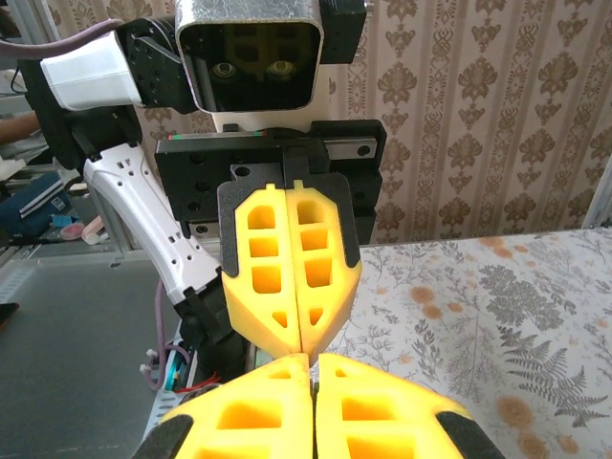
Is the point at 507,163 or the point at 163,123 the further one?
the point at 507,163

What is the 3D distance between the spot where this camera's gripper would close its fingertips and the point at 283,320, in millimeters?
35

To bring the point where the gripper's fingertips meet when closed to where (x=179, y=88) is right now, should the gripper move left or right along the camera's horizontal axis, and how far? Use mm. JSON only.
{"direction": "left", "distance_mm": 89}

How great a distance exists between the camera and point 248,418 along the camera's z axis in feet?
0.239

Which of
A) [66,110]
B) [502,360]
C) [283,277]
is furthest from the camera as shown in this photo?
[502,360]

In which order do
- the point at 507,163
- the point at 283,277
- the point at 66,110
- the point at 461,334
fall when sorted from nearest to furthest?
the point at 283,277
the point at 66,110
the point at 461,334
the point at 507,163

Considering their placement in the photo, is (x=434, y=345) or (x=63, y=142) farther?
(x=434, y=345)

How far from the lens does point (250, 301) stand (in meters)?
0.126

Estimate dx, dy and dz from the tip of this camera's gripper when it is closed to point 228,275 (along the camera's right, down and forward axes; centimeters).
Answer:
(-2.9, -1.9, 3.6)

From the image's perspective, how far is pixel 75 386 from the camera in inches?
20.28

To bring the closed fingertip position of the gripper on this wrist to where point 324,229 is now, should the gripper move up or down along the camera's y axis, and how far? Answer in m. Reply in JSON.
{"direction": "up", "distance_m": 0.036}

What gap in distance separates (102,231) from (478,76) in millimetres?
819

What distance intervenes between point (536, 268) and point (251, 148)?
66.9 centimetres

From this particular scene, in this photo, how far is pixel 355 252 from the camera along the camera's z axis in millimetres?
138

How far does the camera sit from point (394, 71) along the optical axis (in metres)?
0.637

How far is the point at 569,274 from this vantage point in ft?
2.098

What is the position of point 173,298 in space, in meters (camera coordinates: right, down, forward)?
(-0.161, 0.083, 0.444)

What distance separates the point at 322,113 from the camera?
0.615 feet

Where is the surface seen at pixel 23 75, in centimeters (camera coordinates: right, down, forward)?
(-28.8, -15.6, 37.3)

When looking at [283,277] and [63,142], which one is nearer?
[283,277]

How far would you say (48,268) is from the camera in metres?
0.749

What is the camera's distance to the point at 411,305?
0.604m

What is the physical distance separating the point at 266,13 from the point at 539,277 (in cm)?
69.1

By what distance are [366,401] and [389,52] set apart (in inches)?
25.67

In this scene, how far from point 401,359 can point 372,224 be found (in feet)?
1.257

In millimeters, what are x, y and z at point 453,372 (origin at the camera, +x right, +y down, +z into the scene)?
(194, 192, 497)

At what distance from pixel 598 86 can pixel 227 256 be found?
0.810 metres
